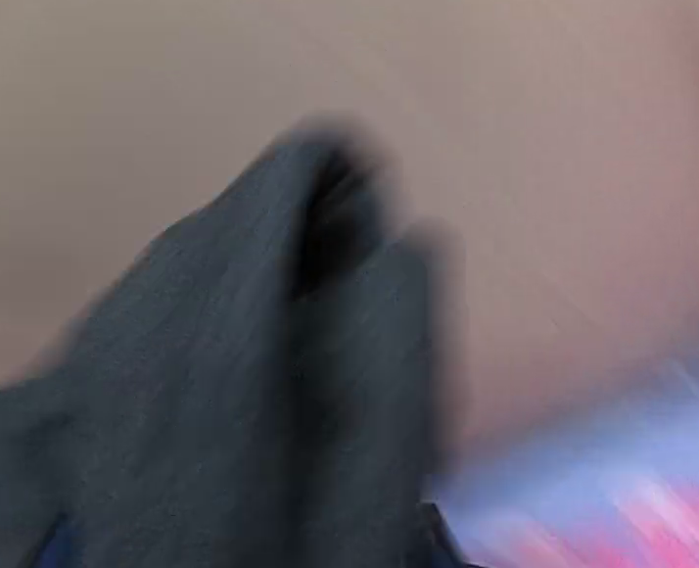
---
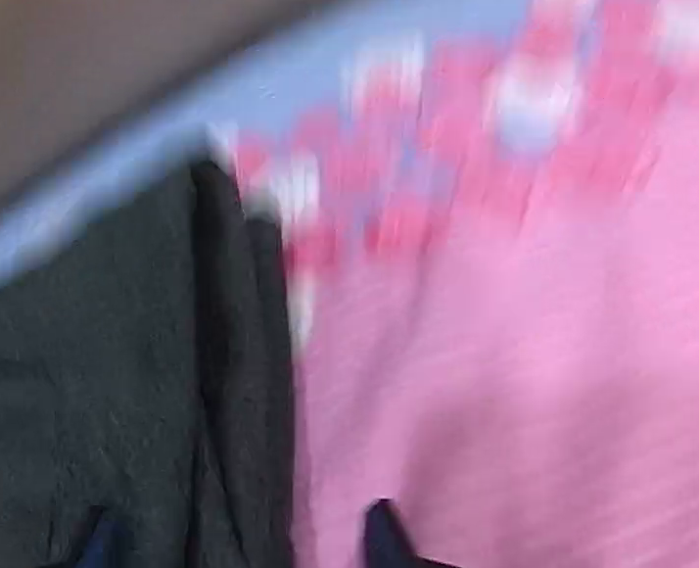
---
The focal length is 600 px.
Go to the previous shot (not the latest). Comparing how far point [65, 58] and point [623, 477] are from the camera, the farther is point [623, 477].
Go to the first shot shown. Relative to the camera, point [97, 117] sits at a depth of twenty-eight centimetres.
